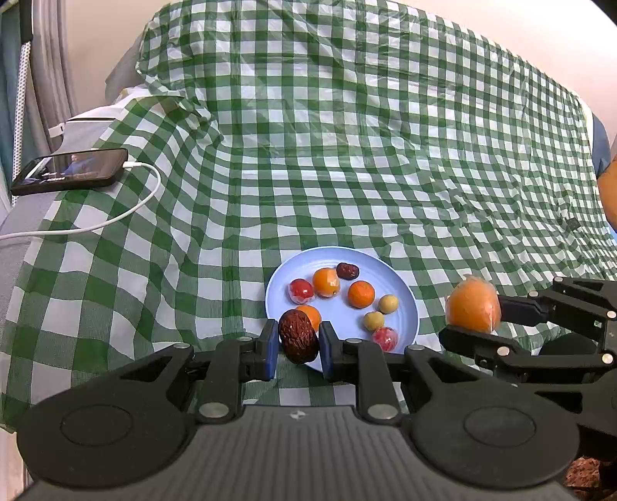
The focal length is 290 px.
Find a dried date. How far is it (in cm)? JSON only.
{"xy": [298, 336], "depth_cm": 14.0}
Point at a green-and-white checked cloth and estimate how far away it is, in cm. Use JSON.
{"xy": [366, 154], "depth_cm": 64.6}
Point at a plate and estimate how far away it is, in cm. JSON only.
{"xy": [401, 293], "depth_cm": 38.3}
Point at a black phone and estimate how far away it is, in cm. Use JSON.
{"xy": [71, 170], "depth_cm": 24.6}
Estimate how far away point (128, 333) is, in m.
0.202
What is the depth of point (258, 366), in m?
0.096
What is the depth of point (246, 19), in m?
0.480
